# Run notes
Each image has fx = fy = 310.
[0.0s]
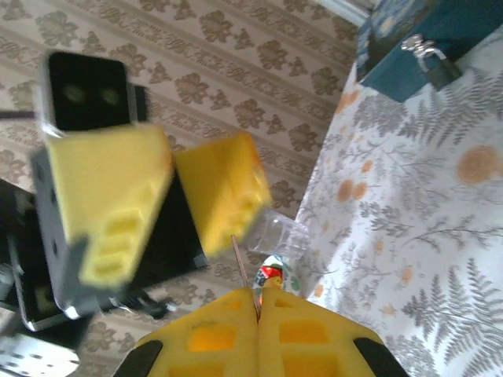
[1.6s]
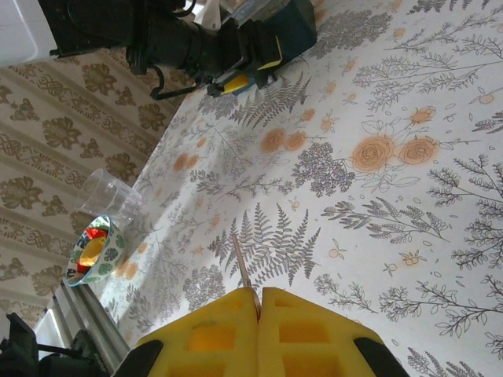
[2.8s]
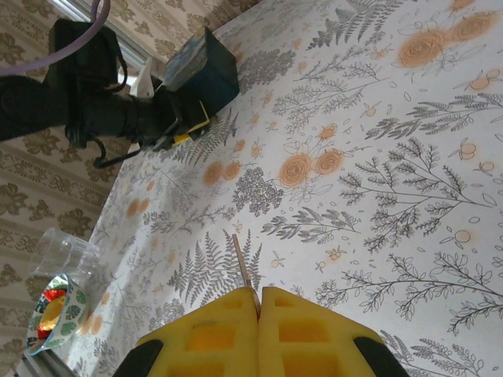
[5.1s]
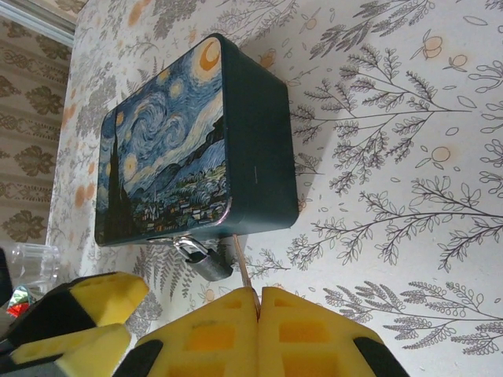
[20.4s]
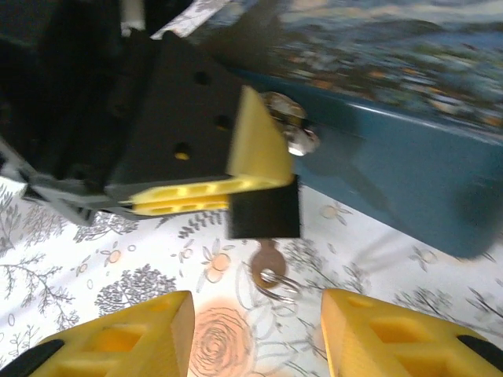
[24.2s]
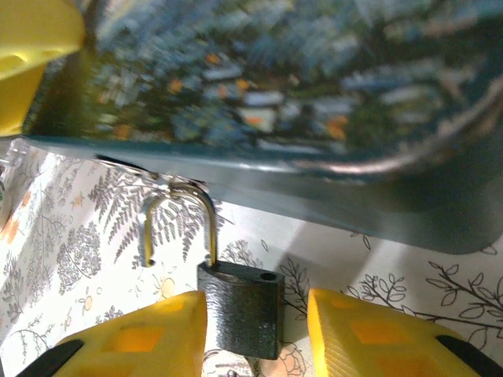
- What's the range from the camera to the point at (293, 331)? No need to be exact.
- 4 inches
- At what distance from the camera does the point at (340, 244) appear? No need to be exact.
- 4 inches
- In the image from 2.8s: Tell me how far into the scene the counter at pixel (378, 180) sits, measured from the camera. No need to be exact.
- 11 inches
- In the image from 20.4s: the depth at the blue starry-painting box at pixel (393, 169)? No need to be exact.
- 5 inches
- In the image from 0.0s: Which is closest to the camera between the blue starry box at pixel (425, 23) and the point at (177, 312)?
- the blue starry box at pixel (425, 23)
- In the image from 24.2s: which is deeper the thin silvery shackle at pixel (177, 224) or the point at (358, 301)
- the thin silvery shackle at pixel (177, 224)
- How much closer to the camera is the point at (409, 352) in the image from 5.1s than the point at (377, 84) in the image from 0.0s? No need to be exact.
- 10 inches
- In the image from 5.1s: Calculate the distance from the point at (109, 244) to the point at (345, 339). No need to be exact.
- 9 inches
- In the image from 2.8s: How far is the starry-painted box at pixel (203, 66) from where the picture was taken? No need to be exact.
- 18 inches
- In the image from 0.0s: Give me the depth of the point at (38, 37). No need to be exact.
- 22 inches
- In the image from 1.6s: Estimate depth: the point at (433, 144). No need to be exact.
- 10 inches
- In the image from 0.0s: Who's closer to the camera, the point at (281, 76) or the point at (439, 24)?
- the point at (439, 24)
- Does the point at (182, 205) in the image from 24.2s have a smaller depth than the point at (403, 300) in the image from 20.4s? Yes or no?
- no
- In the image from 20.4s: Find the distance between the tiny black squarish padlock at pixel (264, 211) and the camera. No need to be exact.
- 5 inches
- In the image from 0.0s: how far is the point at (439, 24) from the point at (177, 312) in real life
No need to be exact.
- 27 inches
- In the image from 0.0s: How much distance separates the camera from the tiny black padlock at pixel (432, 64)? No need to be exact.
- 14 inches
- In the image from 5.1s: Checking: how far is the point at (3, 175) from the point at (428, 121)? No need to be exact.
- 29 inches
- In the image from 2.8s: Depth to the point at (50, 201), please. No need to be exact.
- 26 inches
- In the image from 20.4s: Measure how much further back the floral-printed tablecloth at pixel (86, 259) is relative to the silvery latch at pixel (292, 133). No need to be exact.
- 3 inches
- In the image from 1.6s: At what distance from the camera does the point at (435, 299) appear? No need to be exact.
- 8 inches
